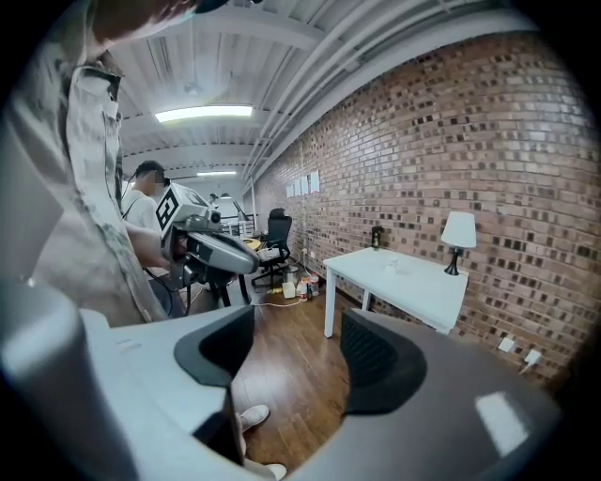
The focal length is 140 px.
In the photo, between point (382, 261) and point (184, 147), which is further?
point (184, 147)

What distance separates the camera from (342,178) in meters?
1.483

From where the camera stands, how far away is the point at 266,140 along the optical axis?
7.785 ft

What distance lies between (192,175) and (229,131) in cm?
265.6

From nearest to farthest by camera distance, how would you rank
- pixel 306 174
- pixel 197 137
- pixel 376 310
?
1. pixel 376 310
2. pixel 306 174
3. pixel 197 137

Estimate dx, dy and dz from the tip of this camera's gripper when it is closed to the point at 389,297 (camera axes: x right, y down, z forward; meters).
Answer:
(0.421, 0.222, 0.460)

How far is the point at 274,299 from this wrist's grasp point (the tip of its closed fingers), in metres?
1.941

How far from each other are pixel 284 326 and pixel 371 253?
116.4 centimetres

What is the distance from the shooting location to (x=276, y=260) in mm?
1939

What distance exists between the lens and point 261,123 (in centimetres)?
200.0

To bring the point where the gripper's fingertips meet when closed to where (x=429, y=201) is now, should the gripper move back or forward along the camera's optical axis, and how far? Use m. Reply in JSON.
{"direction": "forward", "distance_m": 0.665}

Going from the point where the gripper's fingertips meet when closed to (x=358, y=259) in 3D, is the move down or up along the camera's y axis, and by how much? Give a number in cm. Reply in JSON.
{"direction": "down", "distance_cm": 10.8}

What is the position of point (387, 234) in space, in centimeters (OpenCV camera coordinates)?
(76.4, -3.2, 112.7)

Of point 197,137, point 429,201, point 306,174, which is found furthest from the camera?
point 197,137

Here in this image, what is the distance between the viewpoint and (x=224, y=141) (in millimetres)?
2833

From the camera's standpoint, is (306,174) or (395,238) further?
(306,174)

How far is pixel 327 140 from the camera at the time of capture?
1.544m

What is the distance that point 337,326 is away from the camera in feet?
4.348

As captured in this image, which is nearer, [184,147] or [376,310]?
[376,310]

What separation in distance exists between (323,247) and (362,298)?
2.835ft

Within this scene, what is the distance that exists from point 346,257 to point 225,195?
192.50 inches

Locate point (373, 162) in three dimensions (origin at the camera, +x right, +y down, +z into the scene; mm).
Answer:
(658, -685, 1104)

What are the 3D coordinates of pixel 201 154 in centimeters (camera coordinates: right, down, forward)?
(-266.4, -225.8, 304.1)

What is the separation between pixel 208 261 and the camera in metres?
0.172

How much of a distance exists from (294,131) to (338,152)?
127.2 cm

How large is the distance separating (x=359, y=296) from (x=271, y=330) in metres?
1.053

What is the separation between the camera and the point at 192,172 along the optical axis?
3891 millimetres
